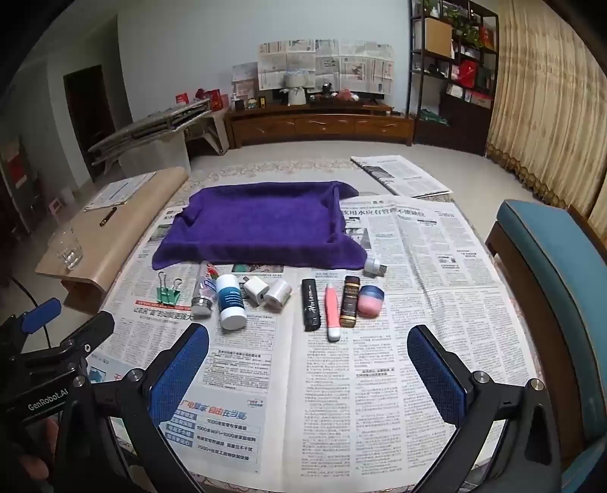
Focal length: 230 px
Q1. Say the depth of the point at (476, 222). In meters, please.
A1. The point at (476, 222) sits about 1.164 m away.

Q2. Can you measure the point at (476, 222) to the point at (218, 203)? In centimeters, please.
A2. 141.6 cm or so.

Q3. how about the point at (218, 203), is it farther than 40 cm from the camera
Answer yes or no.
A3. yes

